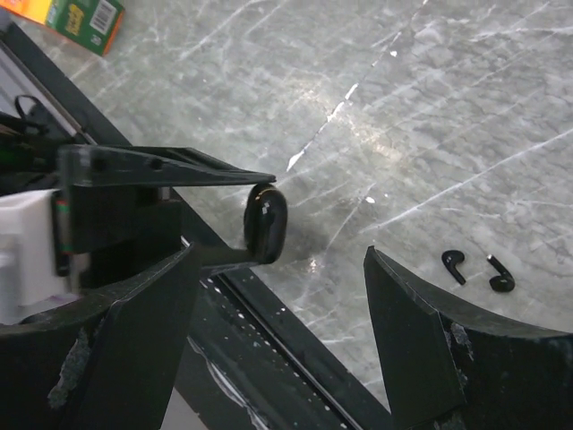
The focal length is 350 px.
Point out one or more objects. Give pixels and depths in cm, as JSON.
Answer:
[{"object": "black rail", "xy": [295, 349], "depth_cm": 34.9}, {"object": "case", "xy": [266, 223], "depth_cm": 23.3}]

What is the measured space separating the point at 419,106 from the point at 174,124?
0.893 feet

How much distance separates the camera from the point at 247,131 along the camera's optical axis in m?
0.381

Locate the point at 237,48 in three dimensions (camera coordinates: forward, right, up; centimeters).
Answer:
(39.2, -6.2, 18.4)

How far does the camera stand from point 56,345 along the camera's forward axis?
0.201 ft

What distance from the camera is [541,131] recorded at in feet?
0.957

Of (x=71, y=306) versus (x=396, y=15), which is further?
(x=396, y=15)

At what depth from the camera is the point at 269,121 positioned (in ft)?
1.225

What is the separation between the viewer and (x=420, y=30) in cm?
32.9

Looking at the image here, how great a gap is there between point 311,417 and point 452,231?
0.723ft

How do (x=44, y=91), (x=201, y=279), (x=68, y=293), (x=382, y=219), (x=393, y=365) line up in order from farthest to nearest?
(x=44, y=91) > (x=201, y=279) > (x=382, y=219) > (x=68, y=293) > (x=393, y=365)

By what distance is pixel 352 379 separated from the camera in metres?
0.329

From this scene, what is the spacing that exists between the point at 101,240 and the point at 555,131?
35.2 centimetres

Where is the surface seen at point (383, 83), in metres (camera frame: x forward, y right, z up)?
(0.337, 0.087, 0.124)

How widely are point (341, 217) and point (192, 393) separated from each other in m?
0.248

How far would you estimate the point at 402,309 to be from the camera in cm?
9.7

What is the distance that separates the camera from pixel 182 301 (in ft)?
0.416

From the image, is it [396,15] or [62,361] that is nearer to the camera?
[62,361]
